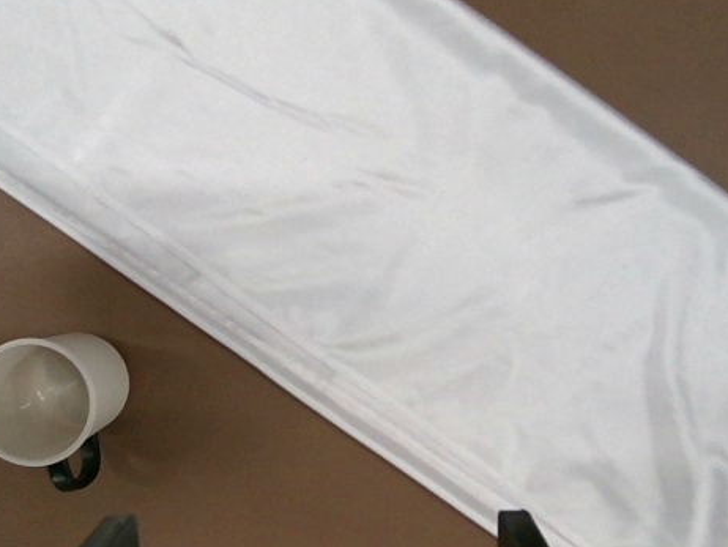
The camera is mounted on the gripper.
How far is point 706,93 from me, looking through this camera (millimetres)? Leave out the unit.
528
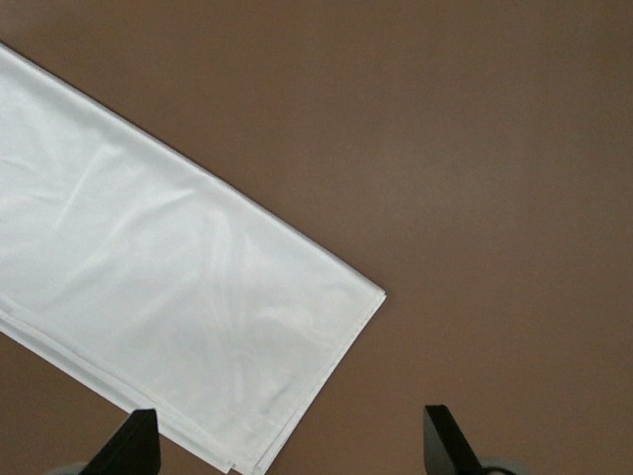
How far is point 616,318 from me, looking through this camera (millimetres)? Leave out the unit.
618
